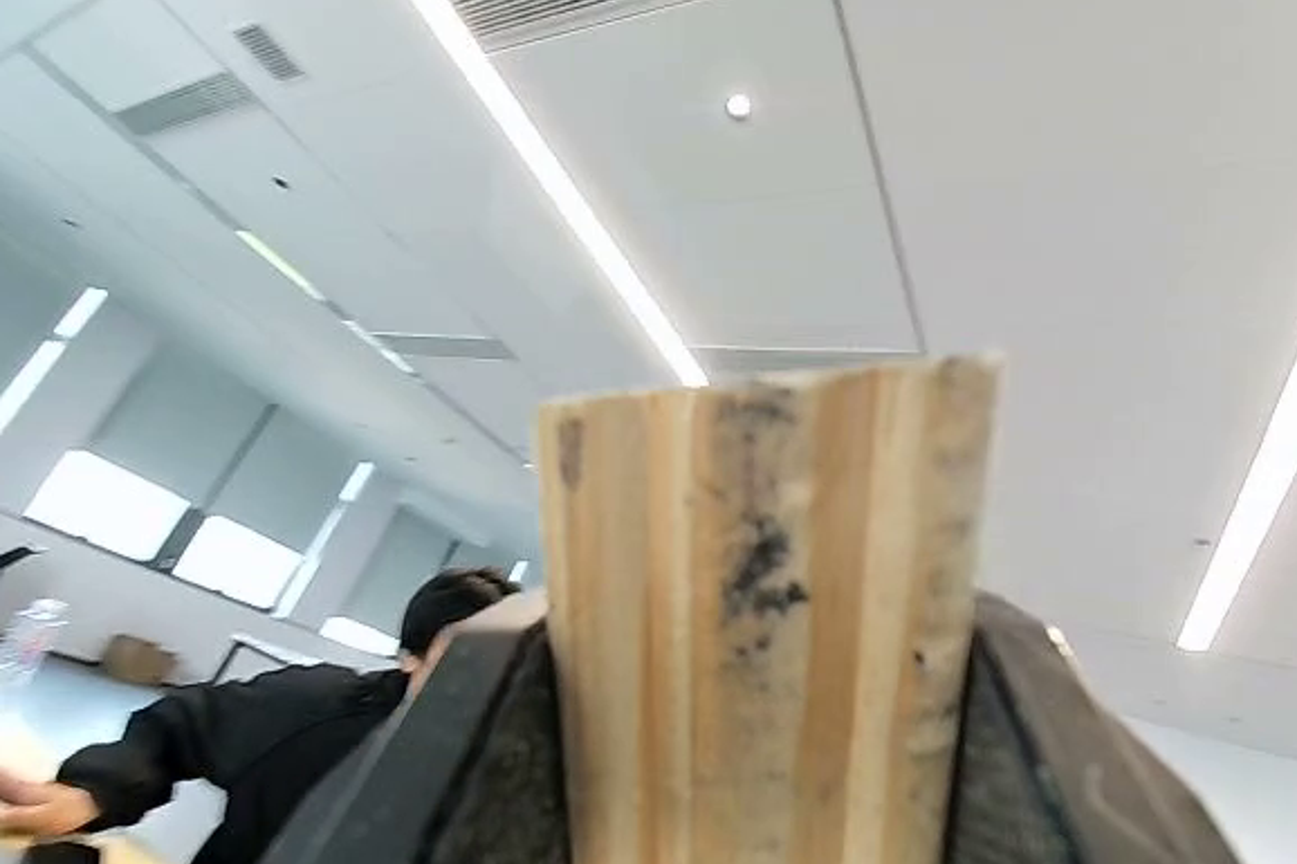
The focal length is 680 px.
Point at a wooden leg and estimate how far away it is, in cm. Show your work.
Location: (766, 541)
Endpoints: (562, 686), (959, 686)
Size in the image = 959 − 562 = 397 px
Real size ≈ 4.2 cm
Depth = focal length × real size ÷ size in the image = 680 × 4.2 ÷ 397 = 7.2 cm
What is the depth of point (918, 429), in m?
0.065
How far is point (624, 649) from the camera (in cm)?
7.2
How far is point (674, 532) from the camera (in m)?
0.068
